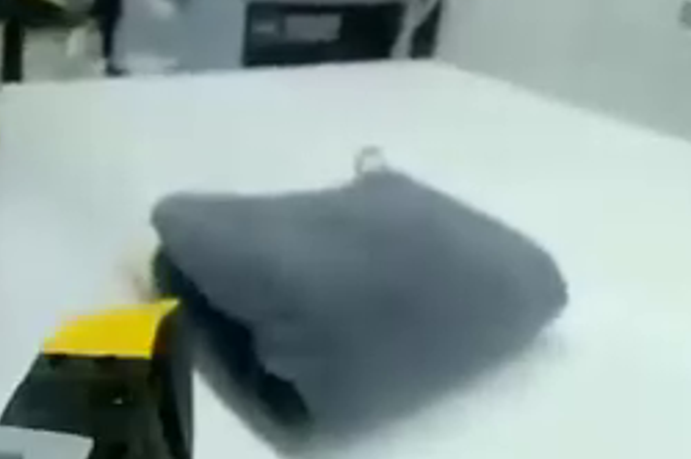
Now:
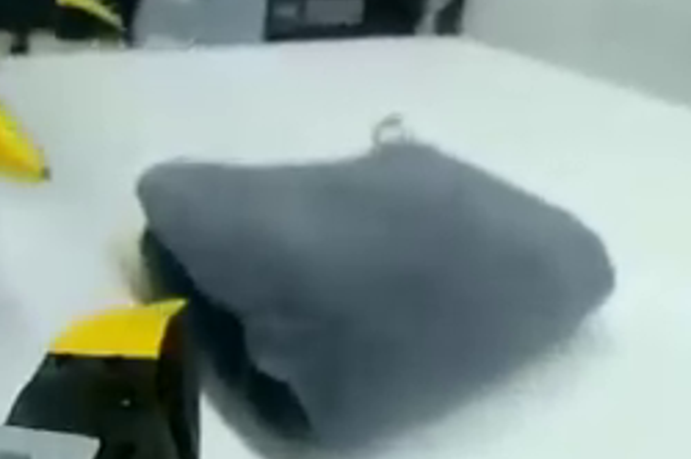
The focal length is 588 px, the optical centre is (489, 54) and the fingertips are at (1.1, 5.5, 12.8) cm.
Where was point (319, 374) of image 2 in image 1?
[318, 376]
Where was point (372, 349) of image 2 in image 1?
[358, 357]
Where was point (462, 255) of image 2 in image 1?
[436, 275]
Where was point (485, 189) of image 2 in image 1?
[453, 214]
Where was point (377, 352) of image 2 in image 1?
[362, 360]
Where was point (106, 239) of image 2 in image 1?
[116, 258]
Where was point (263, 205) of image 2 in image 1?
[263, 232]
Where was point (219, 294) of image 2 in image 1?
[231, 309]
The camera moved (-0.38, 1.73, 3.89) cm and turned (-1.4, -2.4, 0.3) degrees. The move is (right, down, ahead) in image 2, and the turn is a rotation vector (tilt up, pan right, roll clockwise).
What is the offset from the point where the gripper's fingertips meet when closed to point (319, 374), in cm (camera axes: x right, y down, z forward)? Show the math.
In image 1: (318, 376)
Lens distortion: too large to triangulate
Estimated depth ≈ 16.4 cm
Right of the camera ≈ -5.5 cm
Down from the camera ≈ 10.3 cm
From the fingertips = (right, down, depth) - fingertips = (-5.5, 10.3, 16.4) - (1.1, 5.5, 12.8) = (-6.6, 4.8, 3.6) cm
Is that point where the fingertips would close? no
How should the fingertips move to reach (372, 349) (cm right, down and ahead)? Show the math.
In image 1: (358, 357)
Lens distortion: too large to triangulate
Estimated depth ≈ 18.1 cm
Right of the camera ≈ -4.0 cm
Down from the camera ≈ 10.1 cm
From the fingertips = (right, down, depth) - fingertips = (-4.0, 10.1, 18.1) - (1.1, 5.5, 12.8) = (-5.1, 4.6, 5.3) cm
Is that point where the fingertips would close? no
